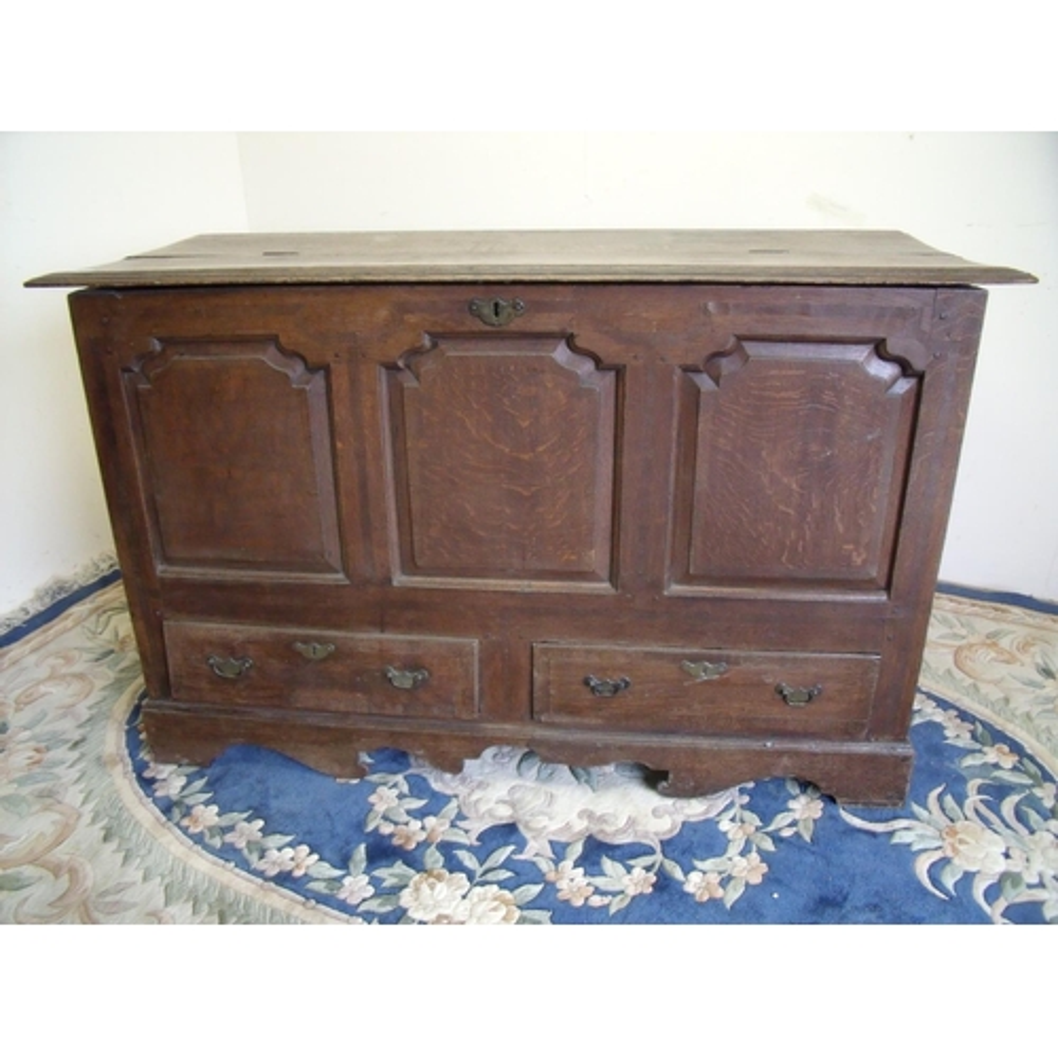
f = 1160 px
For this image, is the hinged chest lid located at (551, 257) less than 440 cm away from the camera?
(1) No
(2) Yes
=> (2)
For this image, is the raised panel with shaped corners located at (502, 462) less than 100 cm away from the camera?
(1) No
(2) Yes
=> (1)
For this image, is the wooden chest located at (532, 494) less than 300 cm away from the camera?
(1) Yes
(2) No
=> (1)
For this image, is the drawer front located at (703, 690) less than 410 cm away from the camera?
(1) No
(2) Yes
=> (2)
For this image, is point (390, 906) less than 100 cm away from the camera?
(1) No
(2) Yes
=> (1)
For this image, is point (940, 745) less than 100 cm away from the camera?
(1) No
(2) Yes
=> (1)
